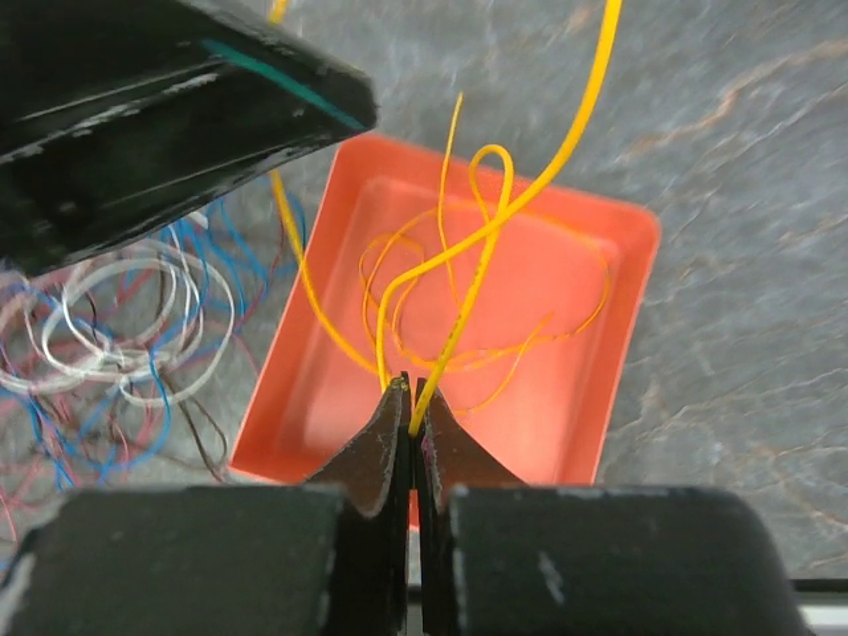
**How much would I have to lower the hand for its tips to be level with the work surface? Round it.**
around 18 cm

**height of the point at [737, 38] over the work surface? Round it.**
around 0 cm

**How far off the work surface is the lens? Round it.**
around 33 cm

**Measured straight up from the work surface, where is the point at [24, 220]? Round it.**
around 25 cm

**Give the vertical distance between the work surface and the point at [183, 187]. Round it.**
around 23 cm

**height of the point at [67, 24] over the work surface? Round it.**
around 25 cm

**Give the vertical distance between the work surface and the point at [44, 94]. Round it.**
around 25 cm

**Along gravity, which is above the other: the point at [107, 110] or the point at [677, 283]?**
the point at [107, 110]

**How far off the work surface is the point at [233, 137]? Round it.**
around 23 cm

